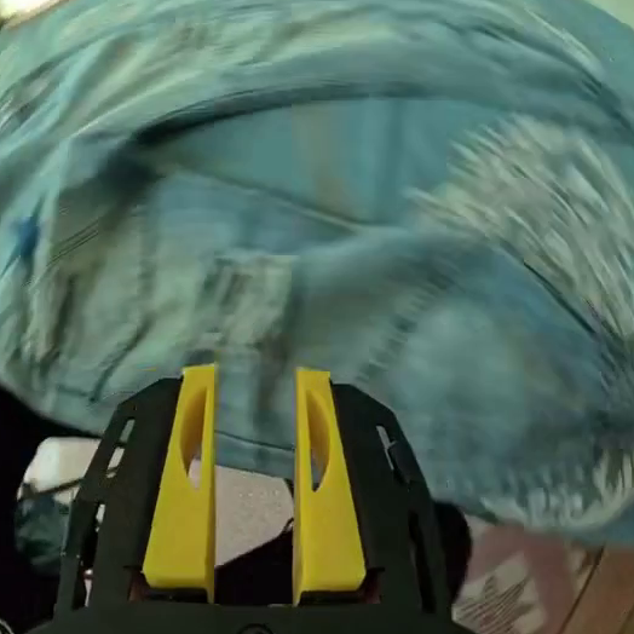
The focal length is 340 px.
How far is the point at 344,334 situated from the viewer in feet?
0.787

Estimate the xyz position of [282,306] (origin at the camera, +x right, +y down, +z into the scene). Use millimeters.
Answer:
(-24, -7, 236)

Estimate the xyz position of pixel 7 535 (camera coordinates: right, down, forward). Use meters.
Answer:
(-0.328, 0.223, 0.208)

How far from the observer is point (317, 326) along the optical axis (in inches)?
9.50

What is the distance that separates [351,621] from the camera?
40 millimetres

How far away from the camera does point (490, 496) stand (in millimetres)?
206

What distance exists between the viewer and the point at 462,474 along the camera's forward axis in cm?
20.8

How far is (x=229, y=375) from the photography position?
0.228m

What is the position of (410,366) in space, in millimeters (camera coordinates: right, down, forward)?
(65, 32, 228)

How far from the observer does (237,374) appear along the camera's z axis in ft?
0.753

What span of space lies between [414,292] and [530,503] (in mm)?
179

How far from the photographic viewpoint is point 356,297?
0.240m

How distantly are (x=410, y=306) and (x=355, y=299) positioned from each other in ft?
0.134

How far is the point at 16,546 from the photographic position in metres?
0.205
